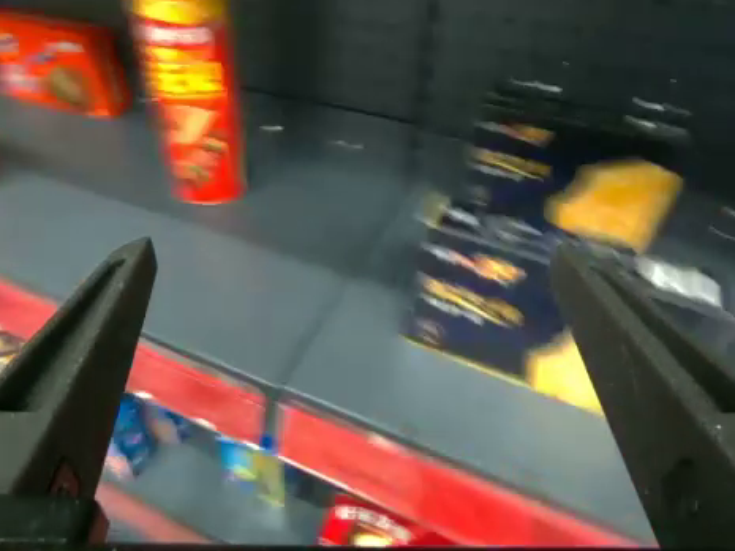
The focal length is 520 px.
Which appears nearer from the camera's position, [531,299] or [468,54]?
[531,299]

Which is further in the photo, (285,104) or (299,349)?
(285,104)

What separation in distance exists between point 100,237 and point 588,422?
0.40 meters

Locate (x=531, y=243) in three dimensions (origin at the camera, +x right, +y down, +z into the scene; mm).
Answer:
(89, -17, 294)

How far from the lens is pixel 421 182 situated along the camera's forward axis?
0.50m

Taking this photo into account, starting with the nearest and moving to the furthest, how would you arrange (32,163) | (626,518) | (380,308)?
(626,518)
(380,308)
(32,163)

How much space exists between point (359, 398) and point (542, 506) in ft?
0.40

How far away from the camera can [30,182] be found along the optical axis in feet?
1.55

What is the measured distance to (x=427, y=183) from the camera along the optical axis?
0.50 m

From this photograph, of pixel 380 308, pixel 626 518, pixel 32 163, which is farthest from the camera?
pixel 32 163

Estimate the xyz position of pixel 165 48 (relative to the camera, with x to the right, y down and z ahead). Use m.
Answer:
(-0.153, -0.172, 0.377)

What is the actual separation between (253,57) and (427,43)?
7.81 inches

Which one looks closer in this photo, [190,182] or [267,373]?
[267,373]

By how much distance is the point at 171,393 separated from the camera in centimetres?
37.2

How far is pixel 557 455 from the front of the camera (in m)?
0.32

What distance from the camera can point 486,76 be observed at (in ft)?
1.66

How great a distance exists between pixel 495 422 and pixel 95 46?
55.7 cm

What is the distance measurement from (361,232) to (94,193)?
0.26 m

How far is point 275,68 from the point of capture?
1.871ft

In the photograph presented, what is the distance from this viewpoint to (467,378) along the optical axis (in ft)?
1.17

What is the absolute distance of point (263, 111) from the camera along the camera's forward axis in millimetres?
566

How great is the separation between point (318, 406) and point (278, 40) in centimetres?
40.2

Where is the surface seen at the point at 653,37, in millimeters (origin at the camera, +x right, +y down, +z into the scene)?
(229, -193, 437)
